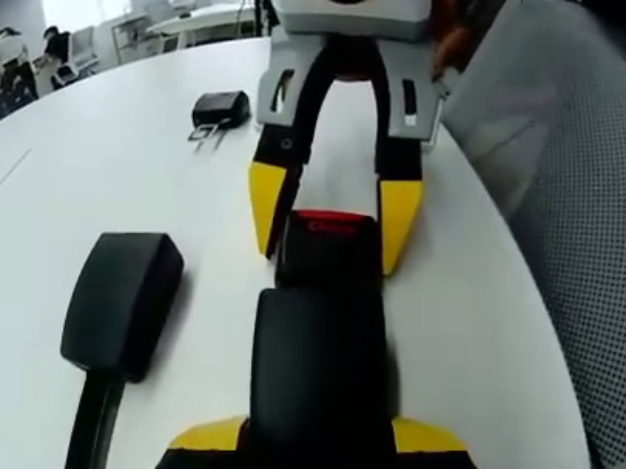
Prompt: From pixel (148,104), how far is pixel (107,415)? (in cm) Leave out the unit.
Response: 39.4

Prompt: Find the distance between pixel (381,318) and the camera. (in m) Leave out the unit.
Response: 0.120

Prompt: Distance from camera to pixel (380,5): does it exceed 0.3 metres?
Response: no

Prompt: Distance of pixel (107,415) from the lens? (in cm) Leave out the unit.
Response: 10.9

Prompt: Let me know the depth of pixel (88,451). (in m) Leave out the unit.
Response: 0.094

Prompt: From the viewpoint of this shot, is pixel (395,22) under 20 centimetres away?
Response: yes

